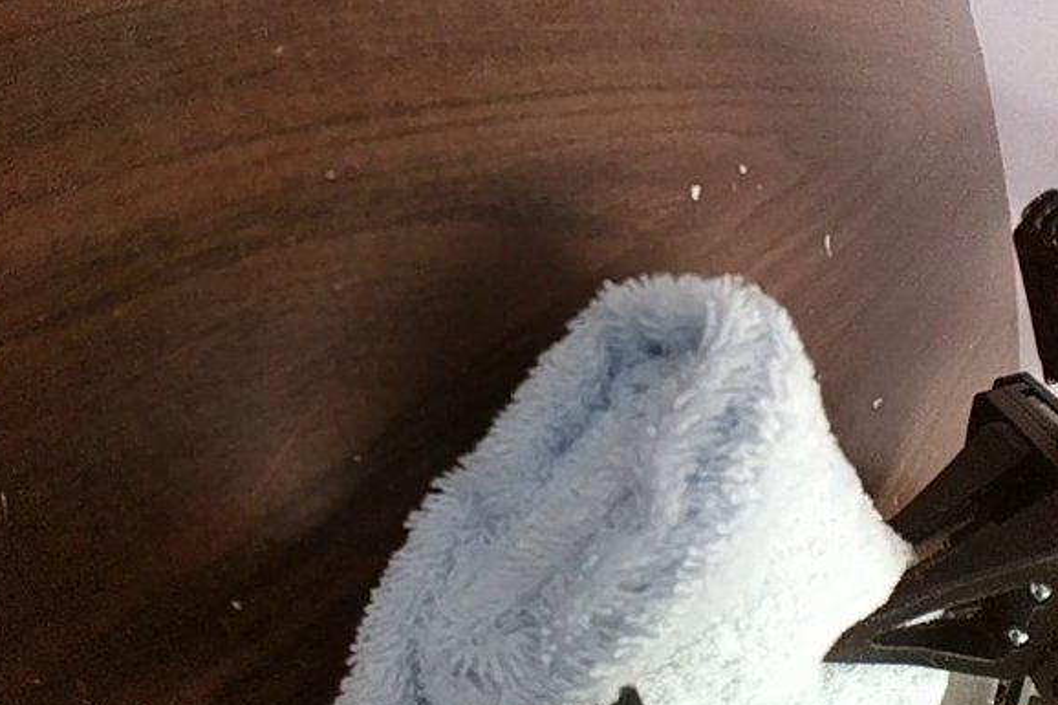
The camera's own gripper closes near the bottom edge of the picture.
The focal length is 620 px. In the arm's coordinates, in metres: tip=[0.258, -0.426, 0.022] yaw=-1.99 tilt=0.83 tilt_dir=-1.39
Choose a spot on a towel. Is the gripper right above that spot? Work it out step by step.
Towel: at (661, 526)
Spot straight below the gripper: (528, 655)
Error right in the image: about -0.008 m, after correcting for the viewing angle (in raw pixels, the point is right of the landing spot)
Error up in the image: about 0.033 m
Image right, in the arm's axes = (cos(yaw), sin(yaw)) = (cos(-1.99), sin(-1.99)) = (-0.407, -0.913)
Image up, in the arm's axes = (-sin(yaw), cos(yaw)) = (0.913, -0.407)
Move = error right * image right + error up * image up = -0.008 * (-0.407, -0.913) + 0.033 * (0.913, -0.407) = (0.033, -0.006) m
Goal = tip + move = (0.258, -0.426) + (0.033, -0.006) = (0.291, -0.432) m
Distance to move = sqrt(0.033^2 + (-0.006)^2) = 0.034 m
Lined up (within 0.02 m)? 0.034 >= 0.02, so no
